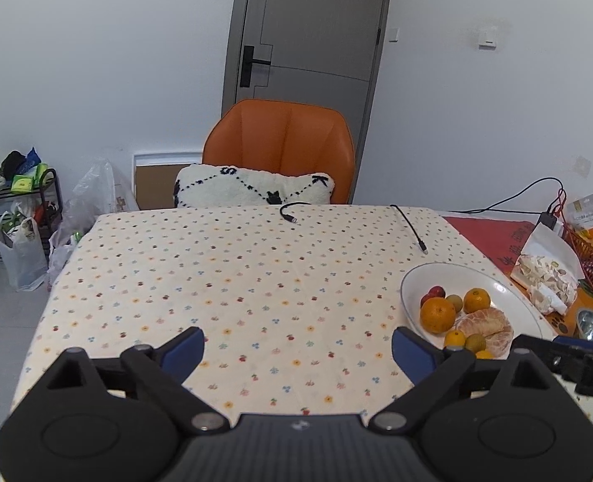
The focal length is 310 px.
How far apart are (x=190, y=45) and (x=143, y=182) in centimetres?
78.9

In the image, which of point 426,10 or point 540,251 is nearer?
point 540,251

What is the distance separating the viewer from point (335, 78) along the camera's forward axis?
1.645 m

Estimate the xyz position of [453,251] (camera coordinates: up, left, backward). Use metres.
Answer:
(-0.018, -0.296, -0.534)

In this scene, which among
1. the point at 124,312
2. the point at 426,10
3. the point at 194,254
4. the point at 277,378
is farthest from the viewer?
the point at 426,10

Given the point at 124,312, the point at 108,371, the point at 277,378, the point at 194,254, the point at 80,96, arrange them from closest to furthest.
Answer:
1. the point at 108,371
2. the point at 277,378
3. the point at 124,312
4. the point at 194,254
5. the point at 80,96

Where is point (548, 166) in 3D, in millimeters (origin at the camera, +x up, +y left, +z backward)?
(258, -825, -750)

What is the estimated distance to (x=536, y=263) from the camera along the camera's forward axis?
43.5cm

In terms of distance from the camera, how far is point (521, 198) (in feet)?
2.882

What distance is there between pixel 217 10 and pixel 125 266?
1.549 metres

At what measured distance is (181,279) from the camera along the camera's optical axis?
376 millimetres

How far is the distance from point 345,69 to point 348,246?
60.69 inches

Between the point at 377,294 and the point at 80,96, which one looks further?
the point at 80,96

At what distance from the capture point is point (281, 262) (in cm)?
43.6

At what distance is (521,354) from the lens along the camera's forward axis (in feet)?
0.255

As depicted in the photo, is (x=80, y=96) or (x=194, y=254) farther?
(x=80, y=96)

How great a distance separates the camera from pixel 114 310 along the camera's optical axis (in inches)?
12.06

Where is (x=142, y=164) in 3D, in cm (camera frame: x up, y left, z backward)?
(42.7, 83.9, -151.3)

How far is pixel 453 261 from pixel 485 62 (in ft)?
3.242

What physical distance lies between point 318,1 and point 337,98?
2.057 feet

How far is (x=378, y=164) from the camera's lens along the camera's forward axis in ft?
5.805

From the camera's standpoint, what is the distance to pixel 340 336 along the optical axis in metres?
0.327

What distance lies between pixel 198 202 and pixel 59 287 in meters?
0.568
